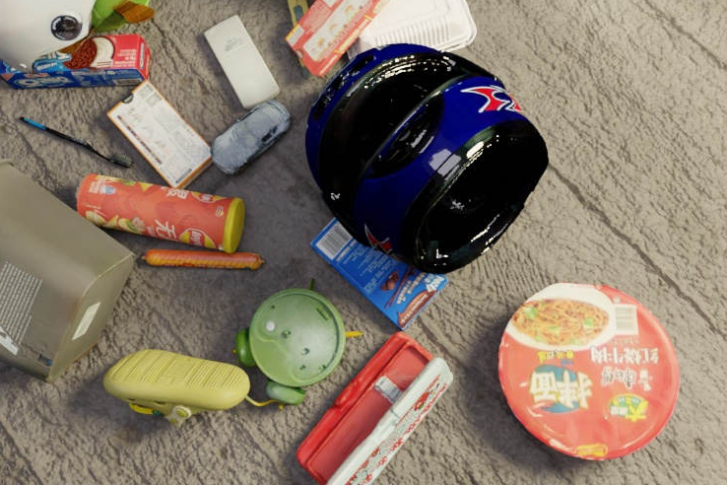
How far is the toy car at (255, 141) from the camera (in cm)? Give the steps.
Edges: (215, 165), (285, 107)
Real size parallel to the image plane ≈ 12.0 cm
Size in the image = √((285 − 215)² + (165 − 107)²) = 91 px
Focal length ≈ 900 px
Depth = focal length × real size / size in the image = 900 × 12.0 / 91 = 118.7 cm
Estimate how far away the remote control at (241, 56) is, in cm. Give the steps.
Edges: (219, 22), (263, 102)
Real size parallel to the image plane ≈ 12.6 cm
Size in the image = √((263 − 219)² + (102 − 22)²) = 91 px
Depth = focal length × real size / size in the image = 900 × 12.6 / 91 = 124.6 cm
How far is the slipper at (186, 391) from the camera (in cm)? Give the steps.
Edges: (106, 371), (245, 399)
Real size parallel to the image plane ≈ 17.1 cm
Size in the image = √((245 − 106)² + (399 − 371)²) = 142 px
Depth = focal length × real size / size in the image = 900 × 17.1 / 142 = 108.4 cm
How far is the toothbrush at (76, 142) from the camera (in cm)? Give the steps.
Edges: (19, 119), (131, 165)
Real size parallel to the image plane ≈ 16.8 cm
Size in the image = √((131 − 19)² + (165 − 119)²) = 121 px
Depth = focal length × real size / size in the image = 900 × 16.8 / 121 = 125.0 cm
